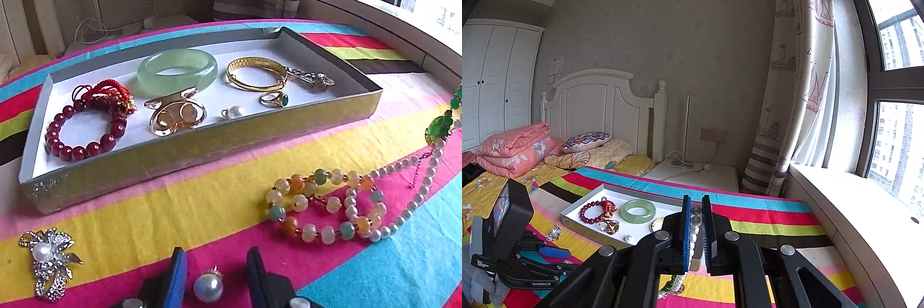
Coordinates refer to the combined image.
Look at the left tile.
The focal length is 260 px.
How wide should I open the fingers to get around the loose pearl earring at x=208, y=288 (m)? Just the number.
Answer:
0.015
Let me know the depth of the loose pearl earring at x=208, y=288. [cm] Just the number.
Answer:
11.3
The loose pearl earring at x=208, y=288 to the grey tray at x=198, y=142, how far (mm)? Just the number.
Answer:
84
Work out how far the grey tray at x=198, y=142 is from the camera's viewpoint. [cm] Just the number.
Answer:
15.4
